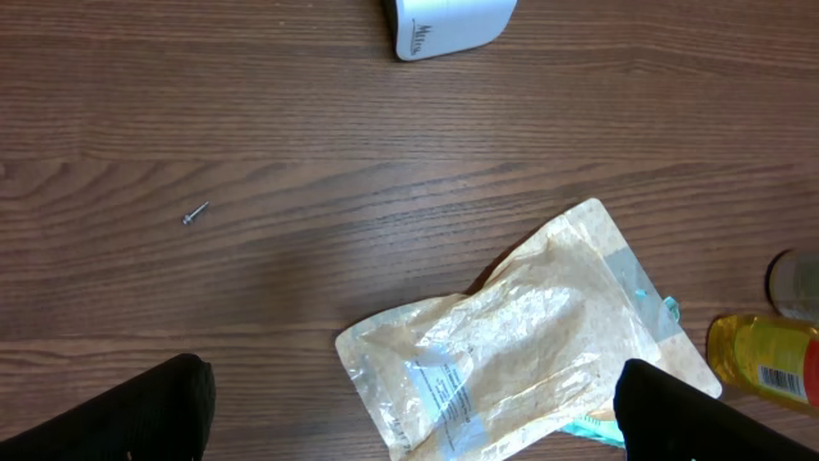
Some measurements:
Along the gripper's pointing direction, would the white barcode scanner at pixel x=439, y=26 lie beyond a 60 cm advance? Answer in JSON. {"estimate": false}
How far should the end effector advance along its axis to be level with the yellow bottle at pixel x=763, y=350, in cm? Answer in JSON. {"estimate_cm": 16.7}
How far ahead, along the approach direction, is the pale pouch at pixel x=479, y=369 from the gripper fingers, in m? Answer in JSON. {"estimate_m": 0.150}
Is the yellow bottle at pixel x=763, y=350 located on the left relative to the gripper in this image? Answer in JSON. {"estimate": false}
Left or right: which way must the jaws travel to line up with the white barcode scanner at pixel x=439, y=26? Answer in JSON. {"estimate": "right"}
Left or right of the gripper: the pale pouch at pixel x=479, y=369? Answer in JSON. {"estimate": "right"}
